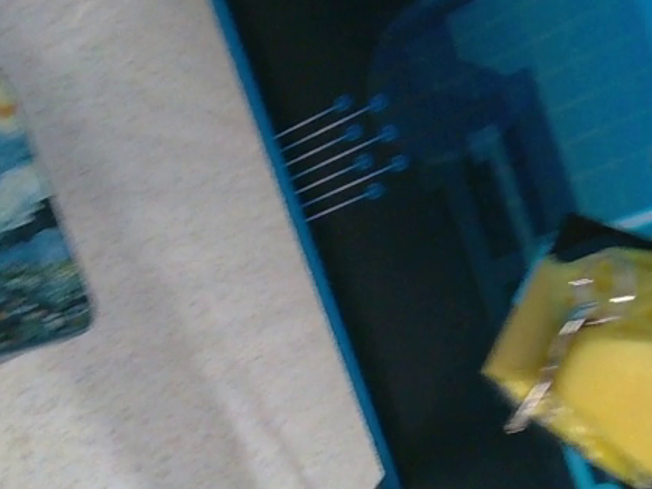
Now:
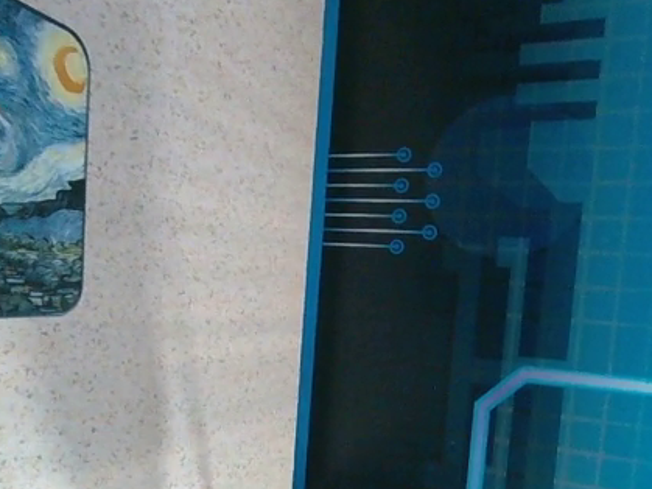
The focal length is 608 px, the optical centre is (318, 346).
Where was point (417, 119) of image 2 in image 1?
[340, 64]
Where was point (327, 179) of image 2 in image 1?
[283, 159]
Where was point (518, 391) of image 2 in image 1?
hidden
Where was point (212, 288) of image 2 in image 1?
[219, 292]
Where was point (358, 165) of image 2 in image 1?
[305, 133]
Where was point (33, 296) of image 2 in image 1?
[49, 320]
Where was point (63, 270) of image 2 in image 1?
[66, 288]
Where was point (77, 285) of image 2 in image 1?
[85, 300]
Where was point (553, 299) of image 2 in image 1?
[544, 169]
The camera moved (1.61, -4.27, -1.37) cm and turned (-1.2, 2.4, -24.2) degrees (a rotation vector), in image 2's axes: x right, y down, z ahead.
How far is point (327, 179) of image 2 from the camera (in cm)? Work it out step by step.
Match in image 1: (283, 159)
Lens distortion: small
Without the rotation = (283, 159) rotated by (1.2, -2.4, 24.2) degrees = (341, 142)
Parallax in y = 142 - 179 = -37 px
Pixels from centre = 142 - 346 = -204 px
Depth = (focal length * move down - pixels from centre * move ahead) / parallax = (608 * (-4.27) - (-204) * (-1.37)) / (-37) = (-2596.16 - 279.48) / (-37) = -2875.64 / (-37) = 77.7 cm
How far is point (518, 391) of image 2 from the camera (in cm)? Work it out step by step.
Match in image 1: hidden, so can't triangulate
Depth by eye ~ 69.2 cm
